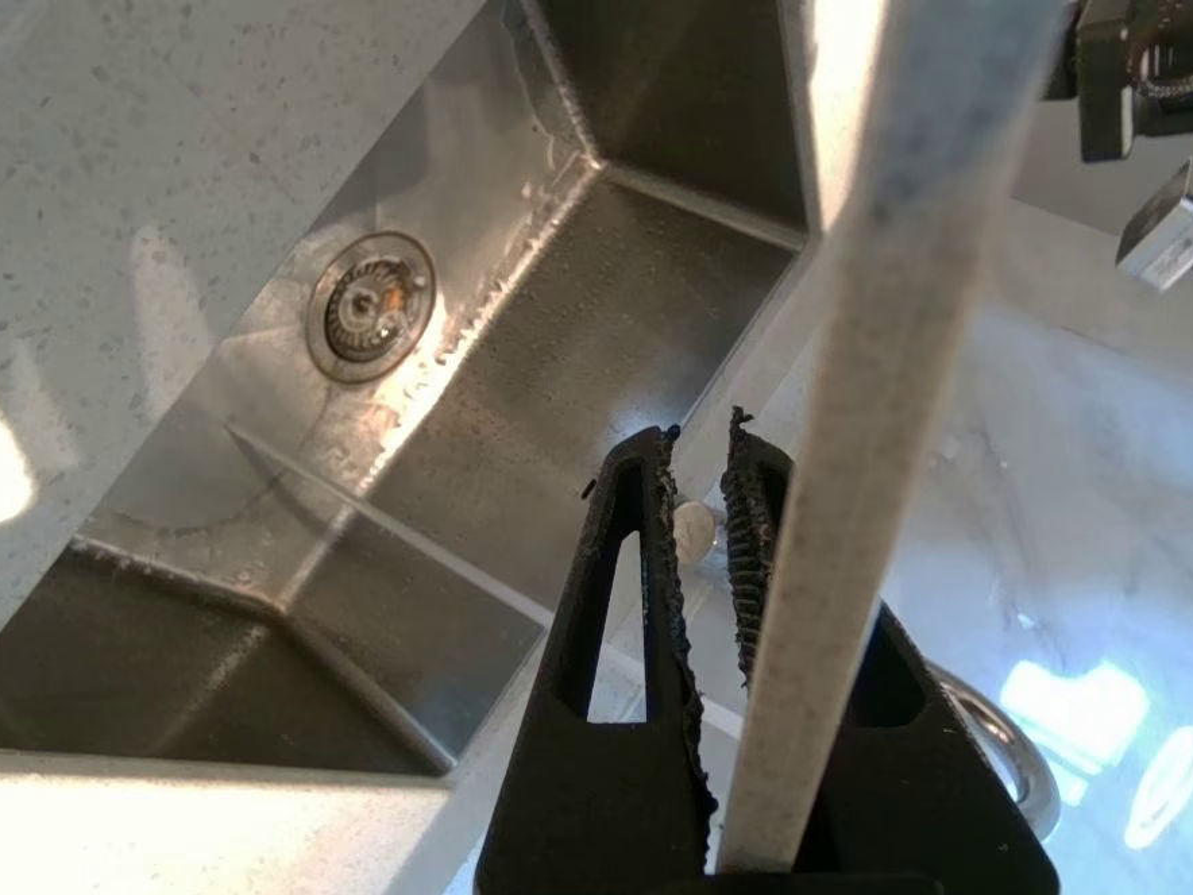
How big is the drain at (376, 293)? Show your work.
Physical size ≈ 11.6 cm
Edges: (335, 377), (405, 236)
Apparent size = √((405 − 335)² + (377 − 236)²) = 157 px
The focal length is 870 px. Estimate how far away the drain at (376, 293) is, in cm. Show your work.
Depth = focal length × physical size ÷ apparent size = 870 × 11.6 ÷ 157 = 64.3 cm
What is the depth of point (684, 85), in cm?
62.3
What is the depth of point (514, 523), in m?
0.691
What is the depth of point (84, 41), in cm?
21.3
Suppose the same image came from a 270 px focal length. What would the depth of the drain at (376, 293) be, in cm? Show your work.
Depth = focal length × physical size ÷ apparent size = 270 × 11.6 ÷ 157 = 19.9 cm
